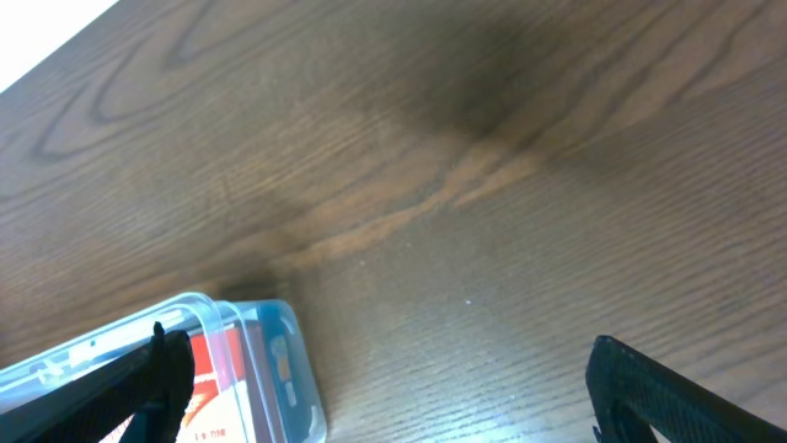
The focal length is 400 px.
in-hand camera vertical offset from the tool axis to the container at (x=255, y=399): 5.2 inches down
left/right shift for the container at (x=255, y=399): 3.3 inches to the left
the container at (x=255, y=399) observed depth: 9.7 inches
